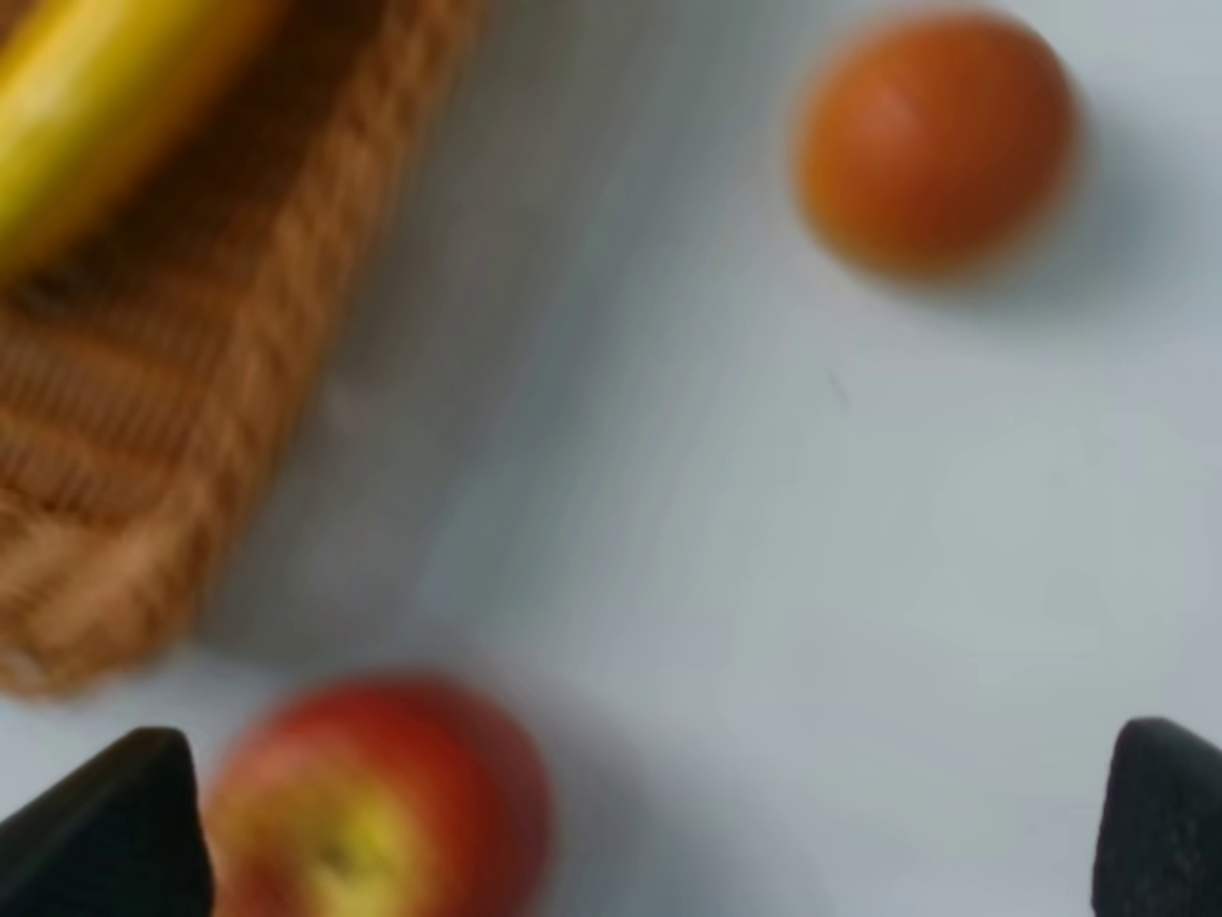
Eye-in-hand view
The wicker basket at (189, 421) or the red apple at (371, 803), farther from camera?
The wicker basket
How wide does the hand have to open to take the small orange-red fruit at (934, 136)? A rough figure will do.
7 centimeters
I'd like to know the distance between the wicker basket at (189, 421) and the red apple at (371, 803). A rough figure will do.
12 centimeters
